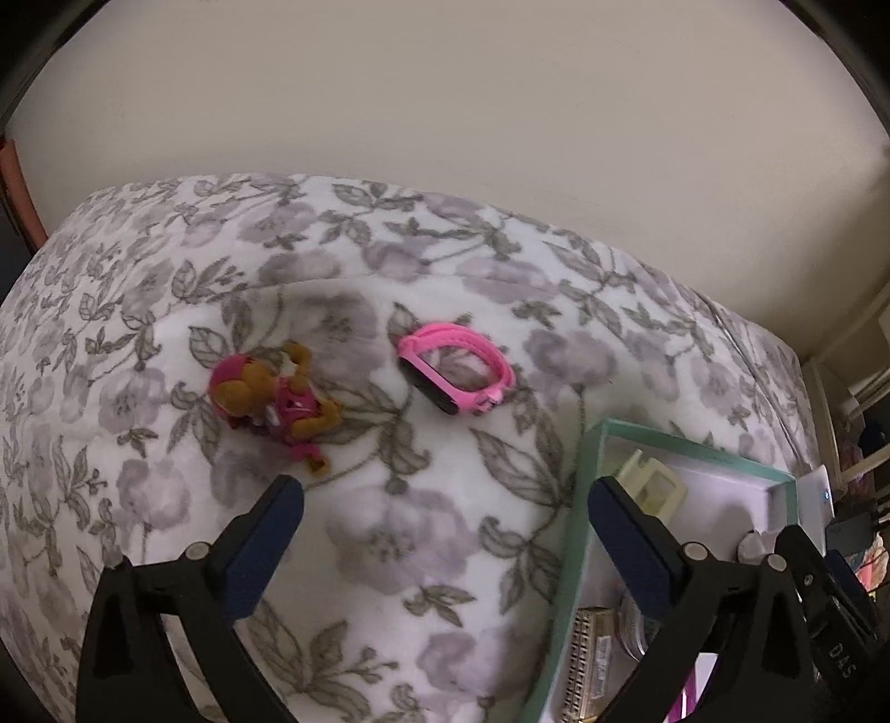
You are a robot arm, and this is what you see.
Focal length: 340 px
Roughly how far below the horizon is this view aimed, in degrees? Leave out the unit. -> 58
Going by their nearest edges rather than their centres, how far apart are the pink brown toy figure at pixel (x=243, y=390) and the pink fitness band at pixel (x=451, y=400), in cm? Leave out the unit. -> 4.2
